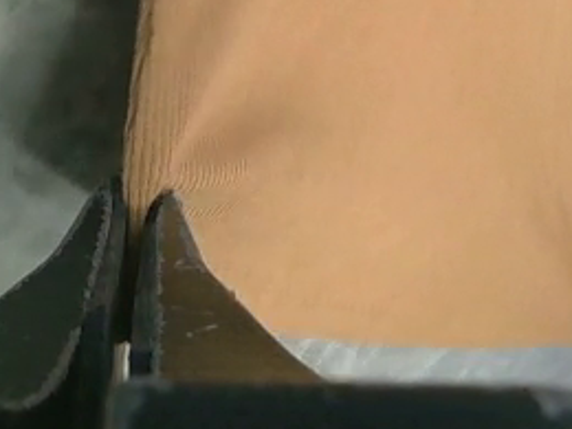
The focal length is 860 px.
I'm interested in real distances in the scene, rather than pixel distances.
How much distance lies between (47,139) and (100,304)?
4.40 inches

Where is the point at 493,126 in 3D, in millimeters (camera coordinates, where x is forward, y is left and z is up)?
(364, -84, 37)

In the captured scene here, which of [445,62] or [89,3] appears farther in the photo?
[445,62]

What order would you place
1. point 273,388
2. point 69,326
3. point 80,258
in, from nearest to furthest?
point 273,388 < point 69,326 < point 80,258

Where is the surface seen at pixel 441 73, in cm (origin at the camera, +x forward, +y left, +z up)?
(31.0, -5.4, 5.0)

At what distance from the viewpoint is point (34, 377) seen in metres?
0.071

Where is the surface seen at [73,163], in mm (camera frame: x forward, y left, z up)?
(206, 52, 12)

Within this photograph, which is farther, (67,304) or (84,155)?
(84,155)

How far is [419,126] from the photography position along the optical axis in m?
0.311

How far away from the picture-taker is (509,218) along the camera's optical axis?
412 mm

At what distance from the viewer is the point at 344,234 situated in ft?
0.977

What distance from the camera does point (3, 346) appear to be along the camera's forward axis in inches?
3.14

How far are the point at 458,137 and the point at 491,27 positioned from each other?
4.4 centimetres

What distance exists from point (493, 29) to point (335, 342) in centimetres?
13.4

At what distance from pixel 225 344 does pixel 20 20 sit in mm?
116

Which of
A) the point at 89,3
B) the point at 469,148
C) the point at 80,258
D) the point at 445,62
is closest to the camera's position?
the point at 80,258

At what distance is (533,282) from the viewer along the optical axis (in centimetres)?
44.6

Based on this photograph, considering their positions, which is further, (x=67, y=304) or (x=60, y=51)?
(x=60, y=51)

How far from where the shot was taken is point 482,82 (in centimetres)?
33.9

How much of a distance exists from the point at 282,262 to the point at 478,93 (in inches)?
4.68

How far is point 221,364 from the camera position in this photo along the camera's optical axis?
8.0 cm

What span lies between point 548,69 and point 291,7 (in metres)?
0.193

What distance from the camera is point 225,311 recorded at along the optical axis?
9.4 cm
